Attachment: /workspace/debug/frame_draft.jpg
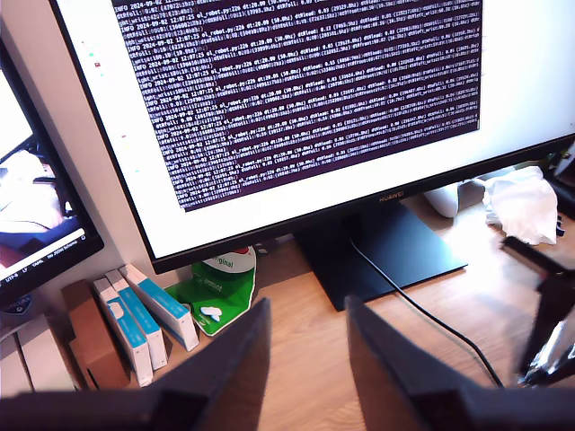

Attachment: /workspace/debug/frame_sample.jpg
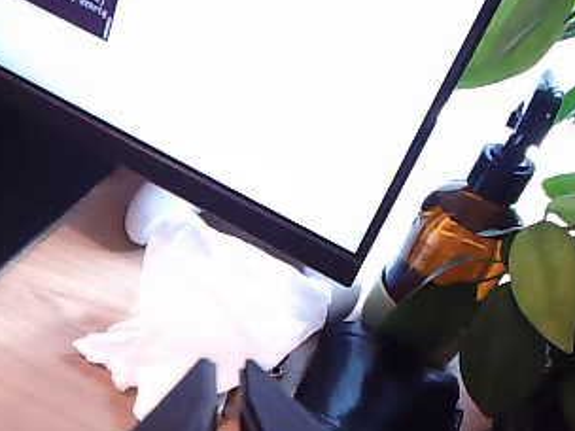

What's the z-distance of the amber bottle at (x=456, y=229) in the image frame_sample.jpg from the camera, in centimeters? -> 49.8 cm
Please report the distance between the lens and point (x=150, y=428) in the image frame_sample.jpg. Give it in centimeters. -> 10.4 cm
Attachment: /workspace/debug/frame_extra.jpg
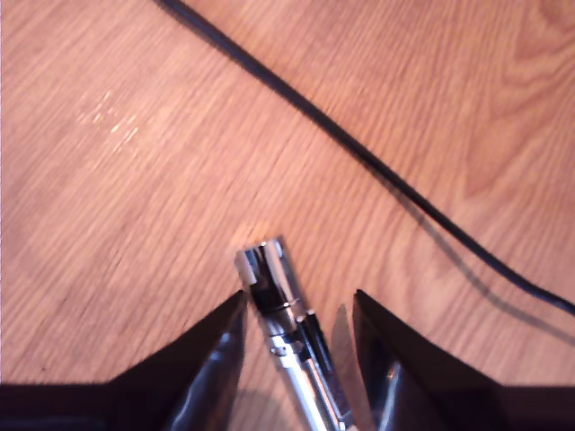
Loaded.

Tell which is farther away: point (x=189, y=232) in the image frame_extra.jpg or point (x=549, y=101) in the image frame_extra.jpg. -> point (x=549, y=101) in the image frame_extra.jpg
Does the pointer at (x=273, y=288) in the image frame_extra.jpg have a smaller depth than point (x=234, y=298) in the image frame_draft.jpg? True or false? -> true
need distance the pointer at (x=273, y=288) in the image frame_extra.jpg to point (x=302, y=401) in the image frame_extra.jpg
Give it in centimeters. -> 3.9 cm
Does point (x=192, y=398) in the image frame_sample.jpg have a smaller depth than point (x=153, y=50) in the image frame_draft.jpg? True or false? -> true
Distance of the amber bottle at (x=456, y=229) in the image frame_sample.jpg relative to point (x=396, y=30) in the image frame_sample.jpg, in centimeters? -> 16.8 cm
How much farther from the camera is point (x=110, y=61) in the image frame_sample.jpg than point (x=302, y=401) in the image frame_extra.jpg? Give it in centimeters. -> 27.9 cm
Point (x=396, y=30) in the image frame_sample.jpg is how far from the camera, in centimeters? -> 36.1 cm
